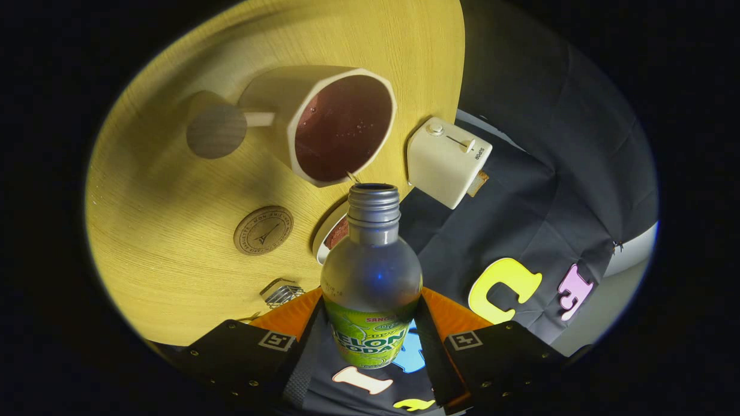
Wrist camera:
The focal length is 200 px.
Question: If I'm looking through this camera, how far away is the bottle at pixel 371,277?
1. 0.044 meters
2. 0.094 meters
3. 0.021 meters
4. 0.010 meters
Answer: 2

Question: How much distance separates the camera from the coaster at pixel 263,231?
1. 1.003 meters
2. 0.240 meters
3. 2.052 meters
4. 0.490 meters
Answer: 2

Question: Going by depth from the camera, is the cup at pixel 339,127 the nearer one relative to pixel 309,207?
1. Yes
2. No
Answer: 1

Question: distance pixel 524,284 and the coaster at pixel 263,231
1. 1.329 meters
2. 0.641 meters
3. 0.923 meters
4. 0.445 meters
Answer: 3

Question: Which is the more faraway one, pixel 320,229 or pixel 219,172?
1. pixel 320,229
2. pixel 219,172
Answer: 1

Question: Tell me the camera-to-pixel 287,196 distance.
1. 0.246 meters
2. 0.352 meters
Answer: 1

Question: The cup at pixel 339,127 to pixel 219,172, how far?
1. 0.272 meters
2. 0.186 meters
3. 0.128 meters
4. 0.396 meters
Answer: 3

